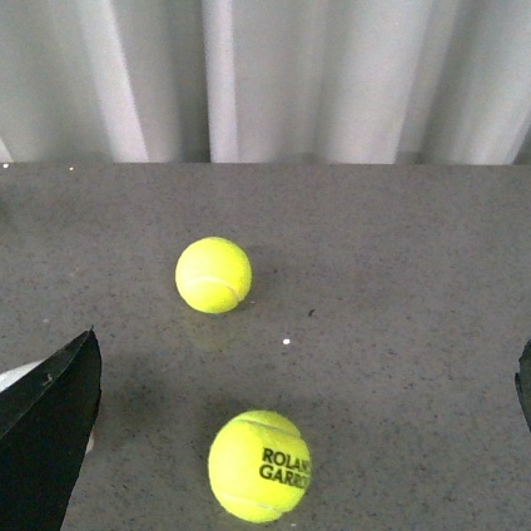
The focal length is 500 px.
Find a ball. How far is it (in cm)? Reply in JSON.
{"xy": [258, 461], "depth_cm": 30.4}
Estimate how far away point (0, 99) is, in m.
0.552
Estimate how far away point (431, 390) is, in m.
0.410
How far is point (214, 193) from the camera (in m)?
0.581
